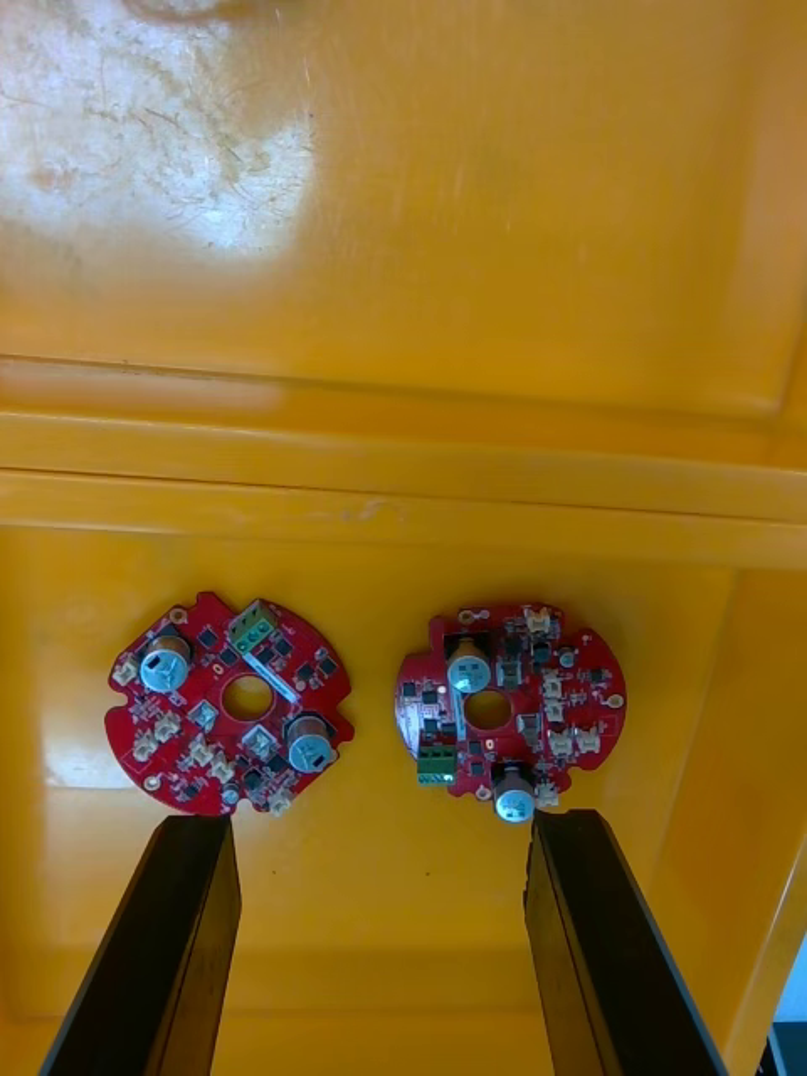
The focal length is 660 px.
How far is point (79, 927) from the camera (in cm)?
29.6
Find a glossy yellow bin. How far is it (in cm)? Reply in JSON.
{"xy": [362, 323], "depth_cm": 22.2}
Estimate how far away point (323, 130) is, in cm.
20.3
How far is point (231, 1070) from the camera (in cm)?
30.1
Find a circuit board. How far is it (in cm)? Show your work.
Position in the image: (175, 727)
Edges: (144, 789), (310, 624)
Apparent span = √((310 - 144)² + (789 - 624)²) = 234 px
Real span ≈ 9.1 cm
Depth = focal length · real span / apparent span = 660 · 9.1 / 234 = 25.7 cm
